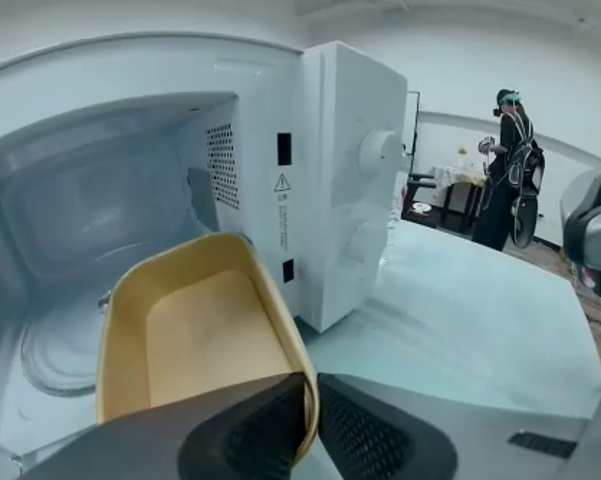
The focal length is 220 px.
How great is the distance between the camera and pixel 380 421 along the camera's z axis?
0.054 metres

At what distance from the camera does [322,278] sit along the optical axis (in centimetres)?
18.6

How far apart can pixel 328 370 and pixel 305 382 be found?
111mm

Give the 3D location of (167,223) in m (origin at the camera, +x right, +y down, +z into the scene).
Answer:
(-0.210, -0.030, 0.318)

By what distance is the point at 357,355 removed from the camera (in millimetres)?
202

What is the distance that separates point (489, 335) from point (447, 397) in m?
0.124

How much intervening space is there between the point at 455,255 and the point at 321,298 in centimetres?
37.2

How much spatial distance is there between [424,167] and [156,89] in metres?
3.422

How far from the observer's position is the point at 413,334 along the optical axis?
22.4 centimetres

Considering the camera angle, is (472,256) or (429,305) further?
(472,256)

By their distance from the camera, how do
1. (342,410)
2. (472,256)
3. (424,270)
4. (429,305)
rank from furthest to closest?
(472,256)
(424,270)
(429,305)
(342,410)

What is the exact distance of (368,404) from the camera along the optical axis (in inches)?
2.55

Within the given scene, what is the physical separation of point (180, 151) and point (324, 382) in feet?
1.070

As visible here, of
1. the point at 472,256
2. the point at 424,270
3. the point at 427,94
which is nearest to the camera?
the point at 424,270

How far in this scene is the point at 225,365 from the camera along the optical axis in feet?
0.432

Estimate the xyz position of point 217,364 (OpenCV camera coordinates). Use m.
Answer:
(-0.059, 0.086, 0.133)

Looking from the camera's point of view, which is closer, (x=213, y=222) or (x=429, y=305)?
(x=213, y=222)

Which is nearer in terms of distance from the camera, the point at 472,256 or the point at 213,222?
the point at 213,222

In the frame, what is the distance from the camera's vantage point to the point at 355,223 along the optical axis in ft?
0.604

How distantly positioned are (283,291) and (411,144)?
334.2cm

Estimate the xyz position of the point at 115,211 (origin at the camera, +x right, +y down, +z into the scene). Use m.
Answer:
(-0.270, -0.048, 0.269)

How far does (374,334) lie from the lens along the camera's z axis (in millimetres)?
228

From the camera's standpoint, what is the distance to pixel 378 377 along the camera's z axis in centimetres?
17.8
